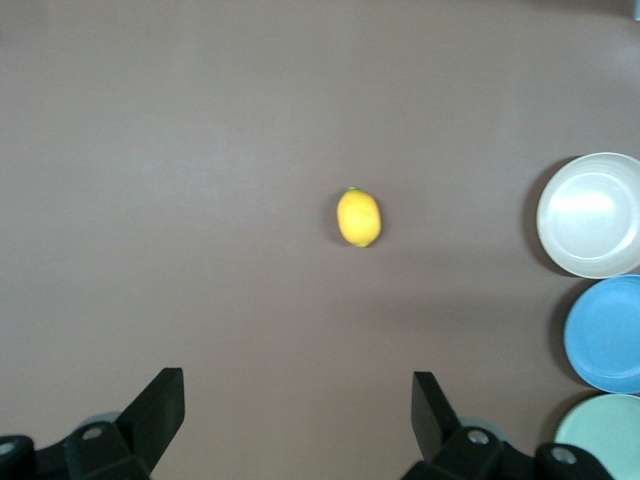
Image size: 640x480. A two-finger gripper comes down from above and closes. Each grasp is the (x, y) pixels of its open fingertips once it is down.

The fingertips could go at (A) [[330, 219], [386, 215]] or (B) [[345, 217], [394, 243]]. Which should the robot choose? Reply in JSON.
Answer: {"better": "A", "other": "finger_hits_object"}

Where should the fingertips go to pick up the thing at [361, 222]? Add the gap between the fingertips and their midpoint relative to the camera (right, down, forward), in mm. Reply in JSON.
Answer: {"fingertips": [[332, 217], [384, 216]], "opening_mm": 82, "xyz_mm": [55, -43, 601]}

